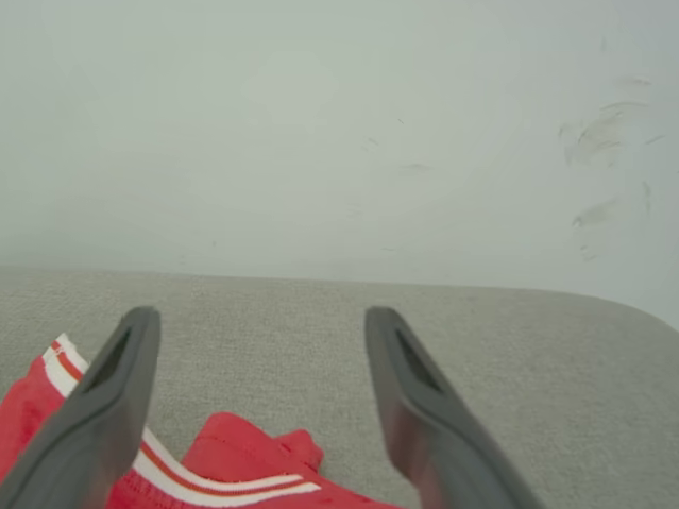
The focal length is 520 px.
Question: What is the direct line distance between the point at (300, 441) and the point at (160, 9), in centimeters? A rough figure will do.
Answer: ~48 cm

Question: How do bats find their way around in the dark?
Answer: Many bats use echolocation, making high-pitched calls and listening for the echoes.

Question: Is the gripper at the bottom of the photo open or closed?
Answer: Open

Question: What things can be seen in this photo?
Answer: A red cloth item with white stripes, a grey fabric surface, a pale wall with scuff marks, and two grey gripper fingers.

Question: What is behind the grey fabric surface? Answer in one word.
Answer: Wall

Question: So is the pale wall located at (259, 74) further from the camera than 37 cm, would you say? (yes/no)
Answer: yes

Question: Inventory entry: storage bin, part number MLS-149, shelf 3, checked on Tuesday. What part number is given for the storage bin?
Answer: MLS-149

